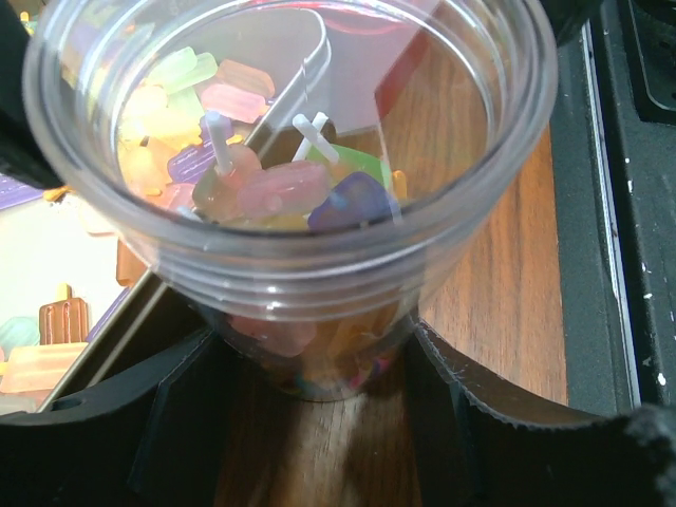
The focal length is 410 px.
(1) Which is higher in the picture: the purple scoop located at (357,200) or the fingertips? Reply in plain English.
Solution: In the picture, the purple scoop located at (357,200) appears higher than the fingertips.
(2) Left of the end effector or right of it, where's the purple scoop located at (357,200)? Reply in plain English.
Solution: Horizontally, the purple scoop located at (357,200) is offset from the gripper to the right.
